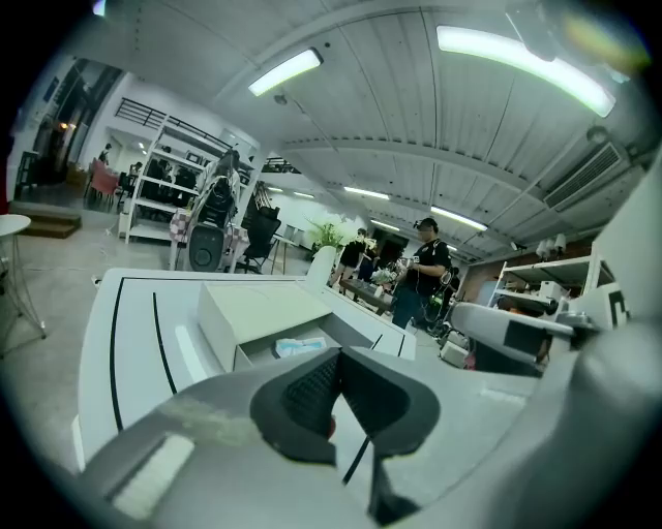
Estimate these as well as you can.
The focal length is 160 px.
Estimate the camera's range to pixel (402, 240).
14.4 feet
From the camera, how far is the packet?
0.8 feet
